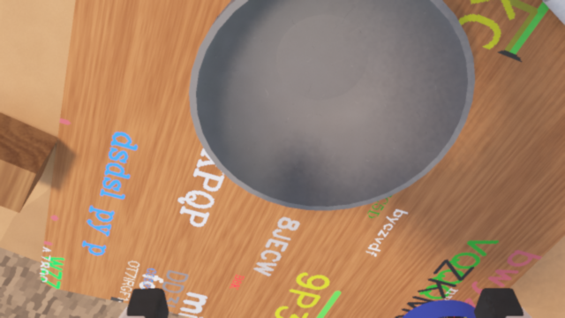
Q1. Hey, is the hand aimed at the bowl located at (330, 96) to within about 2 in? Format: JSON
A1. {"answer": true}

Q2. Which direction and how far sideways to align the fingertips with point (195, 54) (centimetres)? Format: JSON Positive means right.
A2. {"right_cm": -5.7}

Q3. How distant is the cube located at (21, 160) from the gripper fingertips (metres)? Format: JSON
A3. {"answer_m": 0.199}

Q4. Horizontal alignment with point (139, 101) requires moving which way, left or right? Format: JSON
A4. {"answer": "left"}

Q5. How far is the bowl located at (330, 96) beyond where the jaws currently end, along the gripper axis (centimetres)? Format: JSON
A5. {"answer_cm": 15.0}

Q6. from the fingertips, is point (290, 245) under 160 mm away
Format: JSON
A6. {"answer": false}

